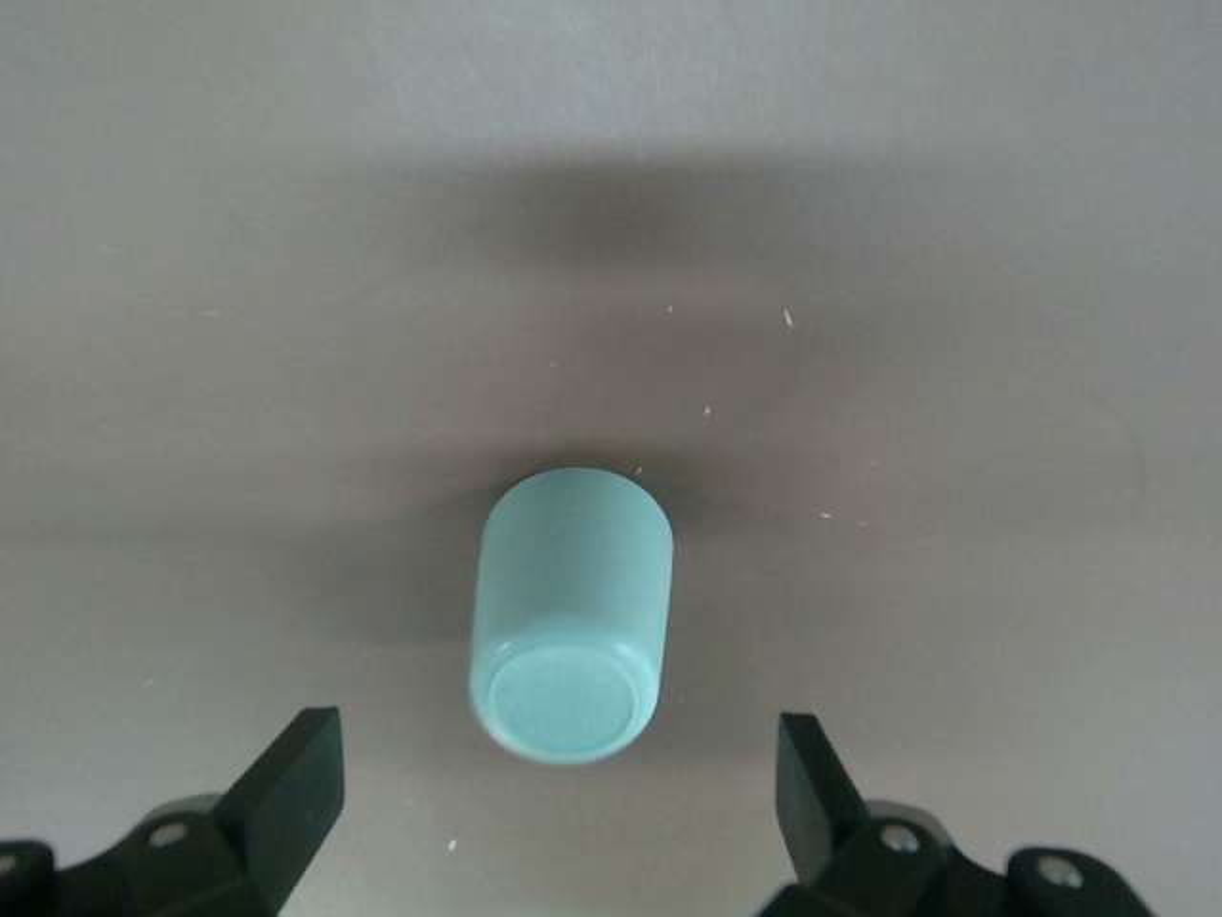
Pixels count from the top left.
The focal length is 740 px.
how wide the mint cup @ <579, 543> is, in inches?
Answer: 2.4
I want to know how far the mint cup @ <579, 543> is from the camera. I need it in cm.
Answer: 24.4
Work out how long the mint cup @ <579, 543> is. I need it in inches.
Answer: 4.0
